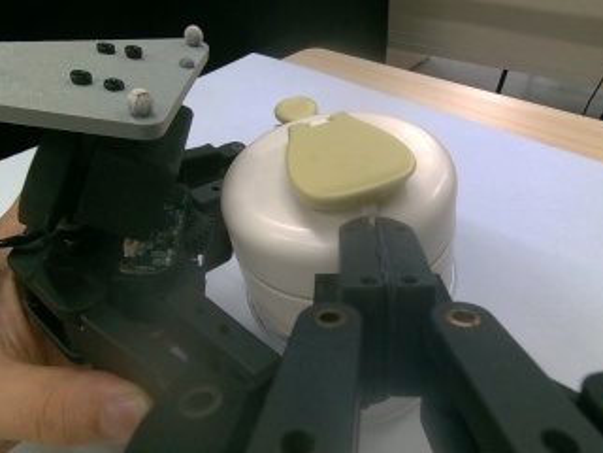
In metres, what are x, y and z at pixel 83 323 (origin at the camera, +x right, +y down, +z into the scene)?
(-0.058, 0.026, 0.115)

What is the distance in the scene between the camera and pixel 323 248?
0.312 feet

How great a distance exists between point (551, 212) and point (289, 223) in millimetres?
232

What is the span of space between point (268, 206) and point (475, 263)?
0.578ft

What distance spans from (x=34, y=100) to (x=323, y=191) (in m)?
0.062

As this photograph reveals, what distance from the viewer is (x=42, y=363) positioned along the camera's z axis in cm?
14.1

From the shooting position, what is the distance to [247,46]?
972 millimetres

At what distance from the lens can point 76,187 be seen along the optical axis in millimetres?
112

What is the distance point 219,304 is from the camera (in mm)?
249

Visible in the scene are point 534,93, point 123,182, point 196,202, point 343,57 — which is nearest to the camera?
point 123,182

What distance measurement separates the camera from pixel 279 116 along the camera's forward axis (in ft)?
0.570

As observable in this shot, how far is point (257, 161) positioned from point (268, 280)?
0.133 feet

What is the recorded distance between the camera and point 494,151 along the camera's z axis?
314 millimetres

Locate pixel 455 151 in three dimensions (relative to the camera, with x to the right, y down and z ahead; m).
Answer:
(0.125, -0.061, 0.323)

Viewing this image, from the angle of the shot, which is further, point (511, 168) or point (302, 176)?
point (511, 168)

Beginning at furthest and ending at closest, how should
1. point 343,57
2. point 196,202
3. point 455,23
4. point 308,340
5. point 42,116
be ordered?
point 455,23 > point 343,57 > point 196,202 > point 42,116 > point 308,340

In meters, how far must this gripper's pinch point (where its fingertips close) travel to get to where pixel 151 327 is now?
0.070

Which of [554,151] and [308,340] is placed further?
[554,151]

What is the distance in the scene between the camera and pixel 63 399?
115mm

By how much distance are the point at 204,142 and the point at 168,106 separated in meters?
0.310

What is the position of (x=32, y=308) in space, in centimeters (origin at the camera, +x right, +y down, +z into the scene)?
(-8.4, 2.6, 13.6)

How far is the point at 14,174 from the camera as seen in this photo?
0.407 meters

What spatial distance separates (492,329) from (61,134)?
0.341 feet

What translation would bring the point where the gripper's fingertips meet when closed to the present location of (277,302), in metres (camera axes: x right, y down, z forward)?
(-0.025, 0.014, 0.002)

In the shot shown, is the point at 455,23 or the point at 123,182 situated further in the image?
the point at 455,23

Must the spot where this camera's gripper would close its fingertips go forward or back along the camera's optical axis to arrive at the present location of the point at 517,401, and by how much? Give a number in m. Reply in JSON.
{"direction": "back", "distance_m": 0.062}

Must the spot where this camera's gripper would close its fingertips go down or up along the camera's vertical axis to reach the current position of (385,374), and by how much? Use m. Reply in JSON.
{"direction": "down", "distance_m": 0.023}
